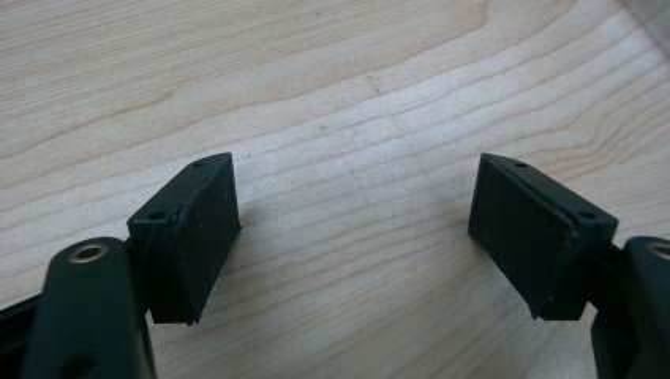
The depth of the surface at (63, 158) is 11.2 cm.
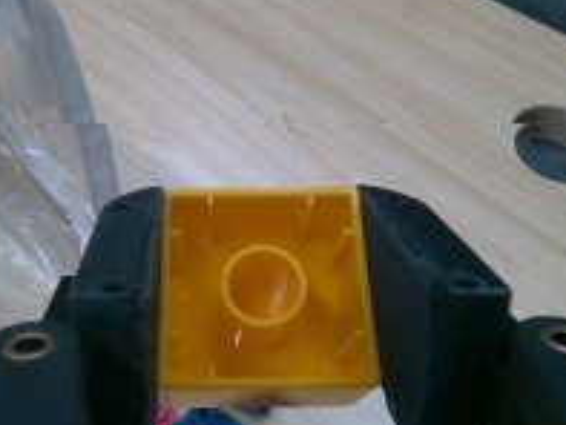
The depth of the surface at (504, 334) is 7.7 cm.
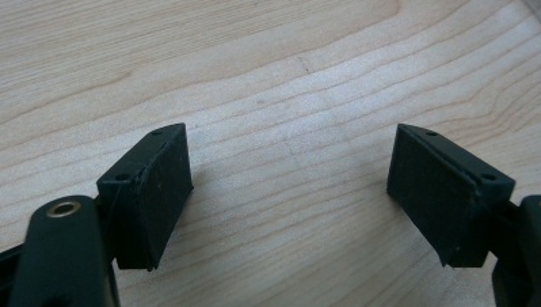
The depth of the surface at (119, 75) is 12.4 cm.
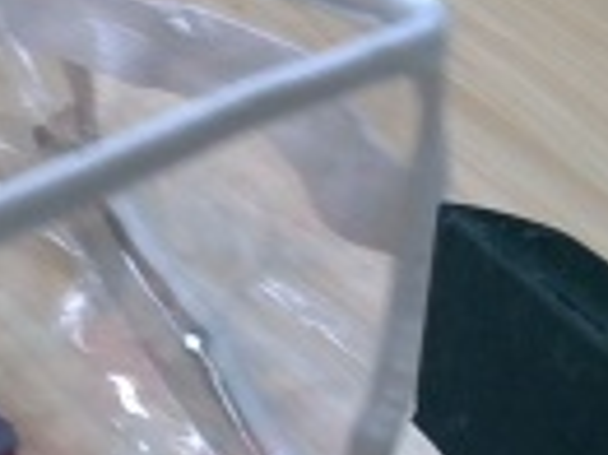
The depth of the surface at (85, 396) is 35.1 cm.
